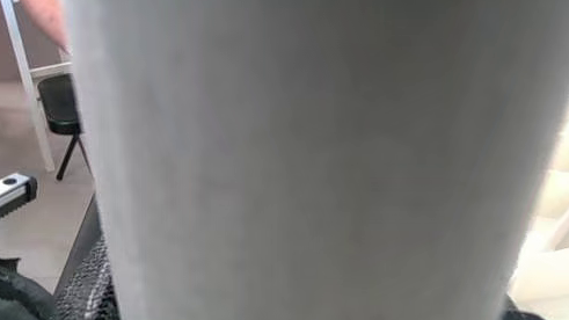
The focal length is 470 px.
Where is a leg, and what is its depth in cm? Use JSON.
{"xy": [314, 126], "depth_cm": 4.7}
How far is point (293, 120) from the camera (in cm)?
4.7
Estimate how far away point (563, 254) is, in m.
0.253
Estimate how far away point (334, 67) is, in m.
0.045
